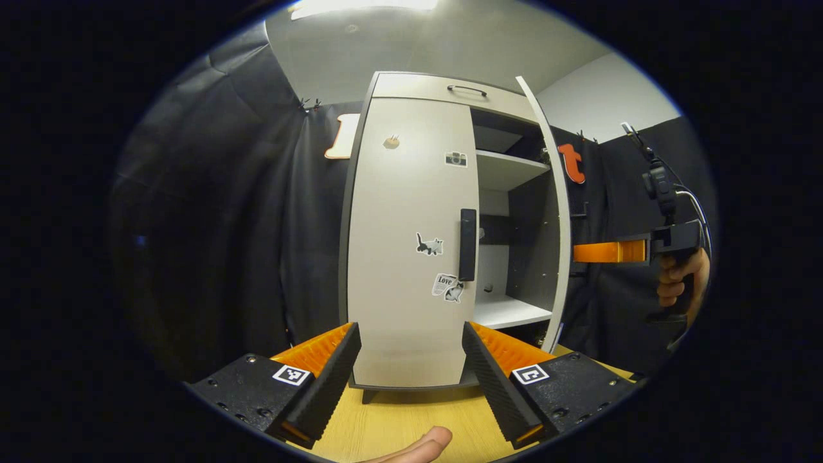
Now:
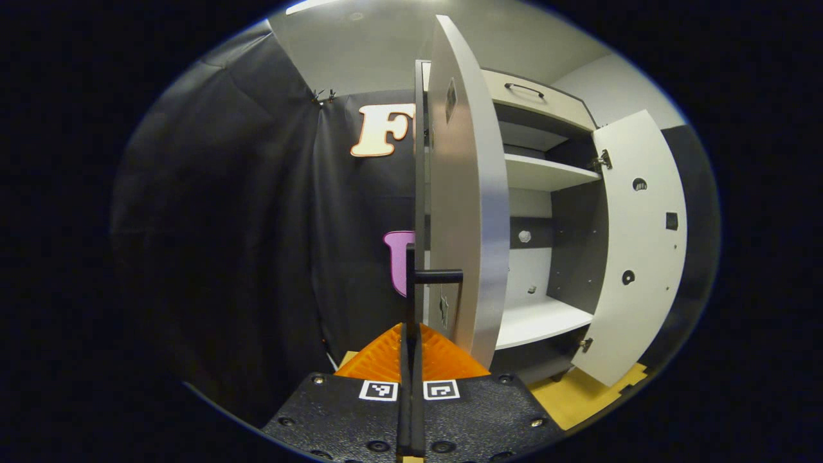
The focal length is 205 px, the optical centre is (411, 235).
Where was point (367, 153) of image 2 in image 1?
[337, 155]
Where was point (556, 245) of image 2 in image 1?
[512, 243]
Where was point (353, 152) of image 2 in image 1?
[327, 154]
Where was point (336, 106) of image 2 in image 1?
[319, 114]
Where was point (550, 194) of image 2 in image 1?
[507, 193]
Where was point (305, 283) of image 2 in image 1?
[272, 270]
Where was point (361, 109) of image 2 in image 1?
[339, 117]
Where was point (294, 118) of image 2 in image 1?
[280, 122]
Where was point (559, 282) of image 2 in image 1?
[516, 280]
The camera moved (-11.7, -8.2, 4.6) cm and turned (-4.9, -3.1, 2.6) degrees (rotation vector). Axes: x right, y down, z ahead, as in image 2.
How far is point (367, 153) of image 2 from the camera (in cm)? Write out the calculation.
Same point in image 1: (337, 155)
Lens distortion: too large to triangulate
Depth ≈ 71.6 cm
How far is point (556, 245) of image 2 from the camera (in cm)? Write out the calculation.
Same point in image 1: (512, 243)
Lens distortion: too large to triangulate
Depth ≈ 59.3 cm
